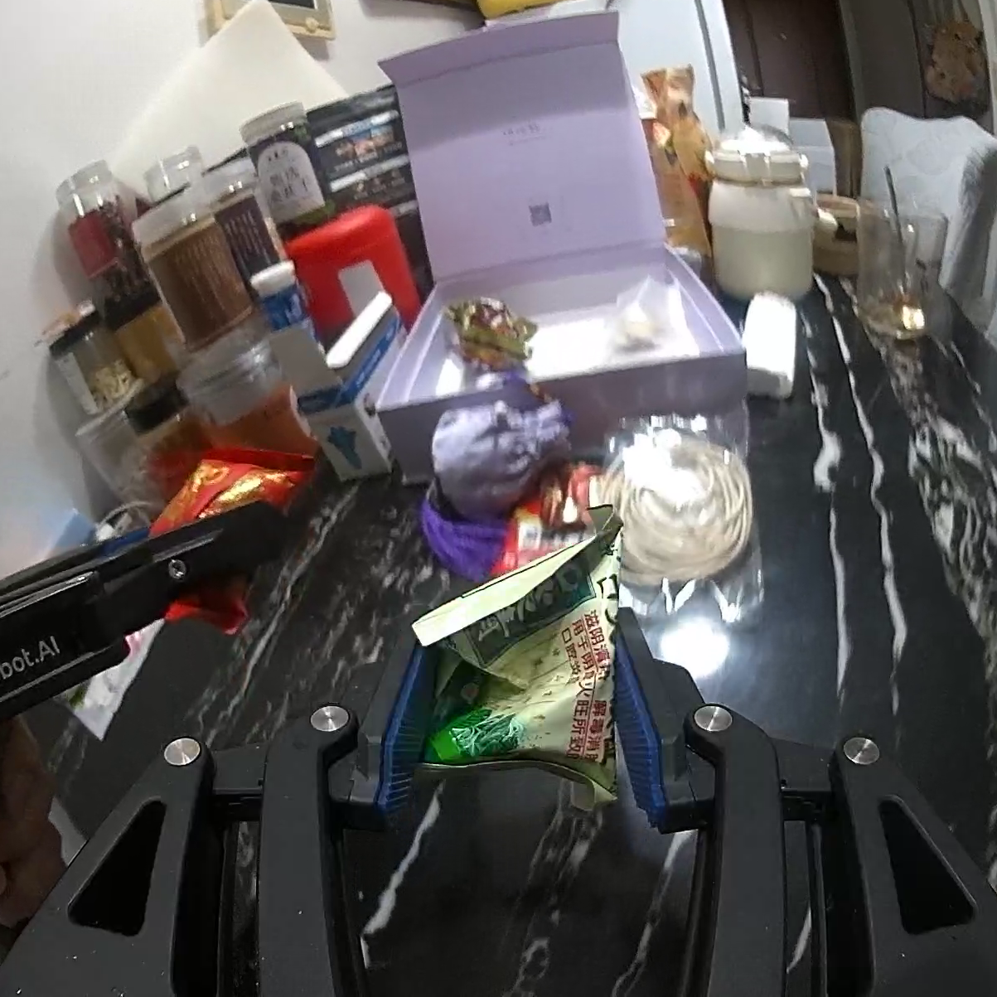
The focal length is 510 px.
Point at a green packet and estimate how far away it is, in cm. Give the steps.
Position in the image: (525, 680)
Endpoints: (441, 652), (614, 655)
Apparent size = sqrt((614 - 441)**2 + (655 - 652)**2) = 173 px
Physical size ~ 3.6 cm
Distance = focal length * physical size / apparent size = 510 * 3.6 / 173 = 10.6 cm
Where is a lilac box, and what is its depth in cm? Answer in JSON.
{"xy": [534, 179], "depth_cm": 40.7}
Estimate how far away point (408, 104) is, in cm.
38.9
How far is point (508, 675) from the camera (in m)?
0.098
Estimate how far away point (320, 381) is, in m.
0.293
